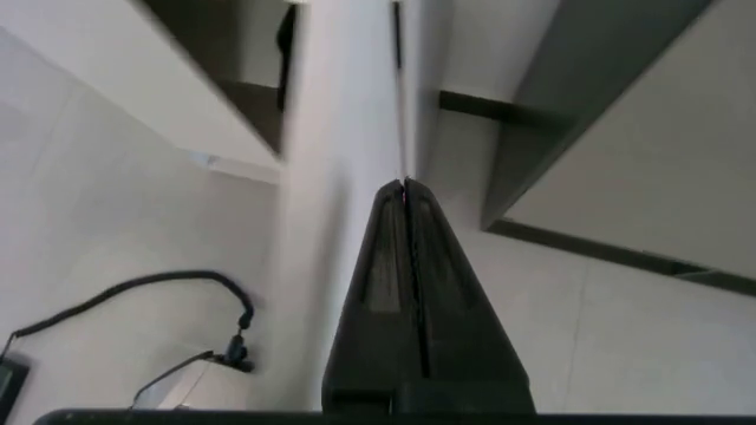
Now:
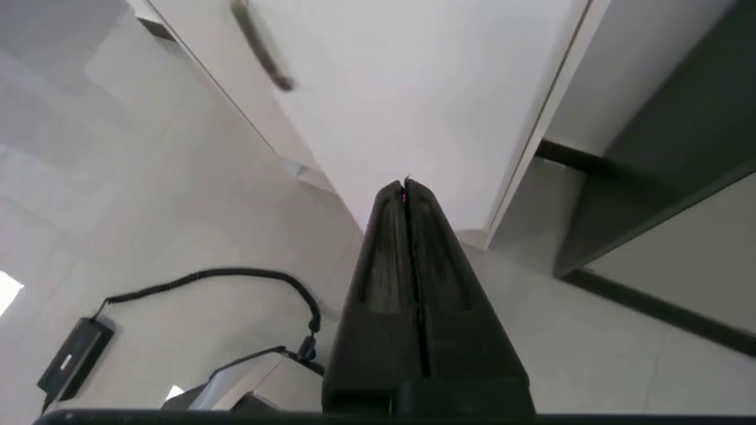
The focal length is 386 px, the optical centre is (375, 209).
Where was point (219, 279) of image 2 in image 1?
[140, 289]
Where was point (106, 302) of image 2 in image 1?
[14, 337]
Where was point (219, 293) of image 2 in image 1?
[142, 304]
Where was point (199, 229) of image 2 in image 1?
[108, 240]
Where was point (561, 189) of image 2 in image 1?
[478, 142]
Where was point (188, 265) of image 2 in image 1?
[102, 280]
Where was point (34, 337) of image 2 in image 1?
out of view
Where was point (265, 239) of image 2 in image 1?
[183, 238]
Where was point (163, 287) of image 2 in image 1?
[78, 308]
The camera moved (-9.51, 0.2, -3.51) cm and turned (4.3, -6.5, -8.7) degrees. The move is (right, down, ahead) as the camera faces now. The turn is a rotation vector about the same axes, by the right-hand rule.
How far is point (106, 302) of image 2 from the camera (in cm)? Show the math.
Same point in image 1: (14, 337)
Lens distortion: small
Corrected for the turn = (14, 337) rotated by (-4.3, 6.5, 8.7) degrees = (66, 307)
Disparity in x = 66 - 106 = -40 px
Pixels from centre = 66 - 375 = -309 px
Depth = (focal length * move right - pixels from centre * move ahead) / disparity = (386 * (-9.51) - (-309) * (-3.51)) / (-40) = (-3670.86 - 1084.59) / (-40) = -4755.45 / (-40) = 118.9 cm
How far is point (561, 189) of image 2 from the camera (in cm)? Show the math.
Same point in image 1: (478, 142)
Lens distortion: small
Corrected for the turn = (478, 142) rotated by (-4.3, 6.5, 8.7) degrees = (532, 190)
Disparity in x = 532 - 561 = -29 px
Pixels from centre = 532 - 375 = 157 px
Depth = (focal length * move right - pixels from centre * move ahead) / disparity = (386 * (-9.51) - 157 * (-3.51)) / (-29) = (-3670.86 - (-551.07)) / (-29) = -3119.79 / (-29) = 107.6 cm
